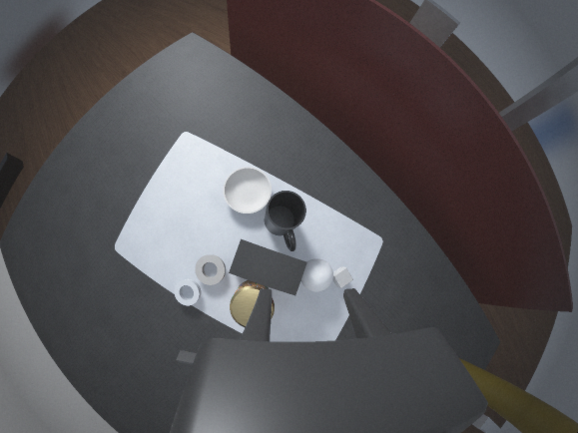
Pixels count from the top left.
> I'd like to know the distance between pixel <107, 211> and the mug at <285, 216>. In millimeters, please.
433
> I want to know how far the ball at <317, 275> is from the camera. In millimeters, please.
415
> How far is it from the ball at <317, 275> over to the bowl at <247, 190> in millimeters?
232
> depth of pixel <107, 211>
In millimeters, please.
434
> Find the distance between the bowl at <247, 190> and the camera. In millimeters, please.
486
